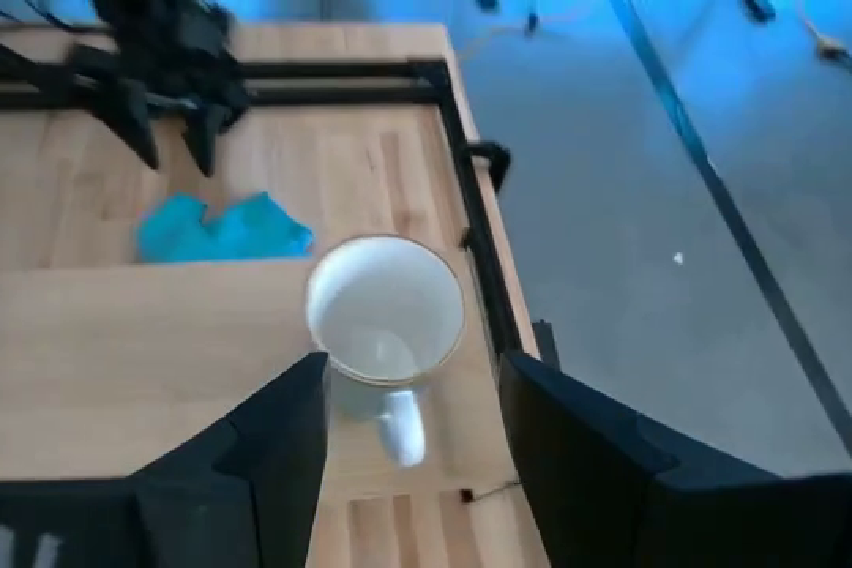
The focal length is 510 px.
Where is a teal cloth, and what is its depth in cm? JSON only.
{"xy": [253, 234], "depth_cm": 59.2}
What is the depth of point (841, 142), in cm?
221.9
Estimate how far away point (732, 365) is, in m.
1.63
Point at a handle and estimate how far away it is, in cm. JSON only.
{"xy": [411, 431], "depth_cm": 28.5}
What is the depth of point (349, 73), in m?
0.76
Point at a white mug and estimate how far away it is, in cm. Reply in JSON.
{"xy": [385, 300], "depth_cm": 30.7}
